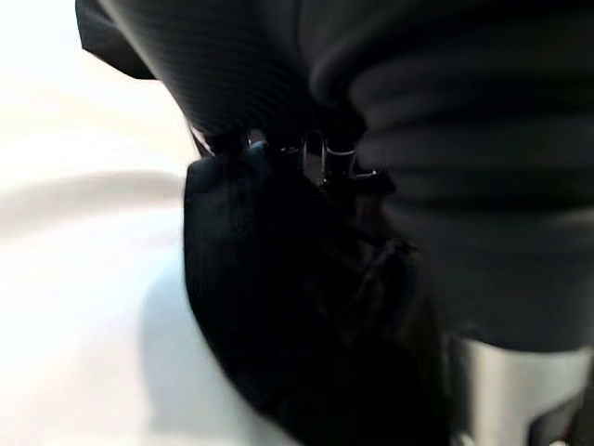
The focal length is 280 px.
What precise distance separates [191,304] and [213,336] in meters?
0.021

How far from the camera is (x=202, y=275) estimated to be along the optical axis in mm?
93

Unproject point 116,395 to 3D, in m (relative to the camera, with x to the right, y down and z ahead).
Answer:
(-0.091, 0.079, 0.136)

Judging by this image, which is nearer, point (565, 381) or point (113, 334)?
point (565, 381)

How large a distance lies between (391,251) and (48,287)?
0.158 metres

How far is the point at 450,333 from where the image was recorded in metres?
0.080

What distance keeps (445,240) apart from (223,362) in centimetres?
13.0

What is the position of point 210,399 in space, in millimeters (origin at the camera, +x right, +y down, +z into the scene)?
(-49, 86, 145)

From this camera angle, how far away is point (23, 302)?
12.6 centimetres

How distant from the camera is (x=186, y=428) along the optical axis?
137 millimetres

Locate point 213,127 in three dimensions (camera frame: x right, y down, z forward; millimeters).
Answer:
(-20, -23, 62)

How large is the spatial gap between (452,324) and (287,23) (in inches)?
3.52

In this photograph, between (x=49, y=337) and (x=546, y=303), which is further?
(x=49, y=337)

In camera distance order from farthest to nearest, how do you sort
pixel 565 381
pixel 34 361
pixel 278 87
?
pixel 34 361 > pixel 565 381 > pixel 278 87

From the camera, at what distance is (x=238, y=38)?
0.072 meters

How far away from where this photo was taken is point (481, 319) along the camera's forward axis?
0.245ft

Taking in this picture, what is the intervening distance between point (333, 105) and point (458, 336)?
7.4cm

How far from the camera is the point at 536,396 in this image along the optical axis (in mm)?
72

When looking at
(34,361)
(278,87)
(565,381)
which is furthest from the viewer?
(34,361)

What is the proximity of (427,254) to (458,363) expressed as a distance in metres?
0.034

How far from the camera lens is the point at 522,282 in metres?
0.065

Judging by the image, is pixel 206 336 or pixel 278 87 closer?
pixel 278 87

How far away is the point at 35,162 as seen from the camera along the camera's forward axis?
0.165m
